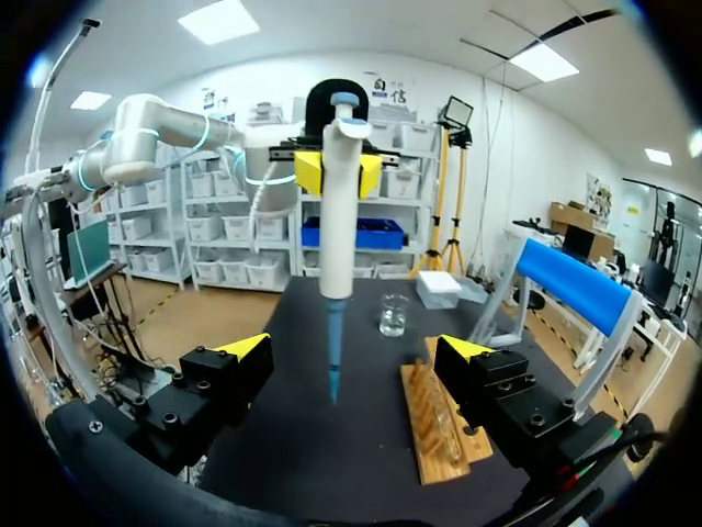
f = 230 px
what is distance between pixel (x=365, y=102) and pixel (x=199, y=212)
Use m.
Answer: 2.767 m
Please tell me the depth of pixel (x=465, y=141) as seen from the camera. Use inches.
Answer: 66.9 in
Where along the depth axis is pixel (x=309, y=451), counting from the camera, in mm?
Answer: 236 mm
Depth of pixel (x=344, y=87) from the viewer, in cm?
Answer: 19.1 cm
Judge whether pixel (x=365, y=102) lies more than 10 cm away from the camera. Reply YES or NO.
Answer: YES
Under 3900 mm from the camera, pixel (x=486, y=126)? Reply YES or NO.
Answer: YES
